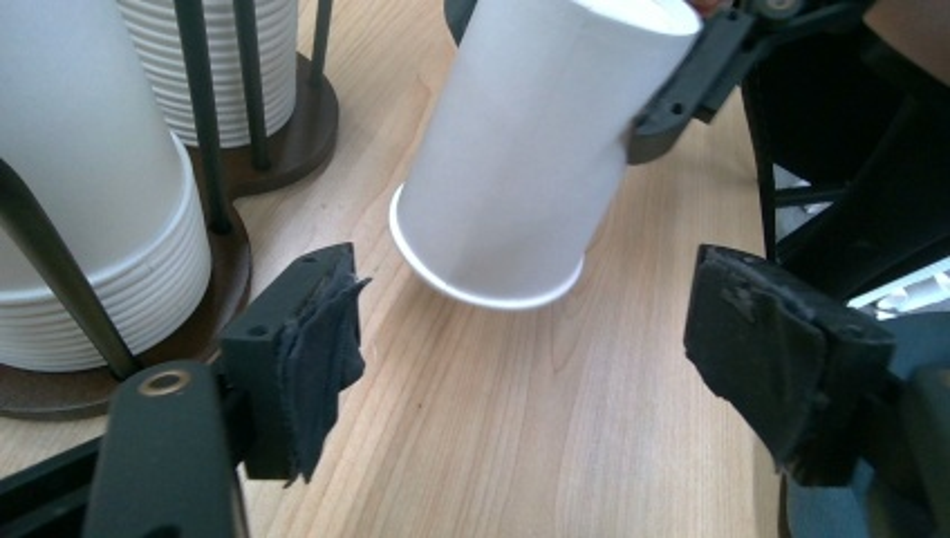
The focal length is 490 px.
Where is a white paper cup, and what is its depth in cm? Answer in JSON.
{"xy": [563, 66], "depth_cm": 11.6}
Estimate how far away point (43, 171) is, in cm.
10.0
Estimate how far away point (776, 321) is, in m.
0.073
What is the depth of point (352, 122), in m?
0.268
